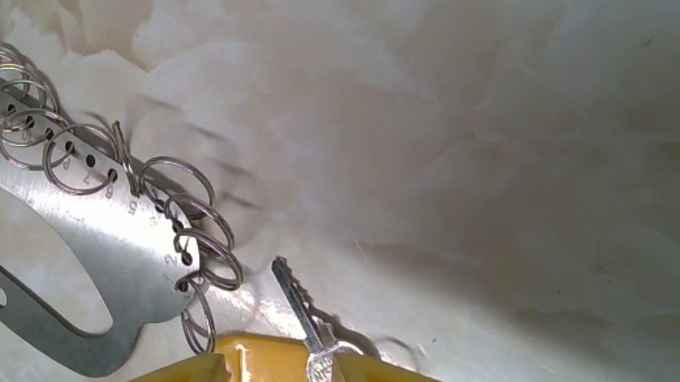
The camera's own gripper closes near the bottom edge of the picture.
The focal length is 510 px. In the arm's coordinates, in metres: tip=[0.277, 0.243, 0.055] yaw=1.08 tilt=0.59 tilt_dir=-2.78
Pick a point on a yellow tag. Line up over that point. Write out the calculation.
Yellow tag: at (270, 381)
Going straight down, the gripper lands at: (356, 308)
Offset right in the picture ≈ -0.024 m
Offset up in the picture ≈ -0.024 m
Picture right, in the arm's axes = (cos(yaw), sin(yaw)) = (cos(1.08), sin(1.08)) = (0.471, 0.882)
Picture up, in the arm's axes = (-sin(yaw), cos(yaw)) = (-0.882, 0.471)
Move = offset right · picture right + offset up · picture up = -0.024 · (0.471, 0.882) + (-0.024) · (-0.882, 0.471) = (0.010, -0.032) m
Goal = tip + move = (0.277, 0.243) + (0.010, -0.032) = (0.287, 0.211) m
Distance to move = √(0.010² + (-0.032)²) = 0.034 m
Already lined up (within 0.02 m)? 0.034 ≥ 0.02, so no
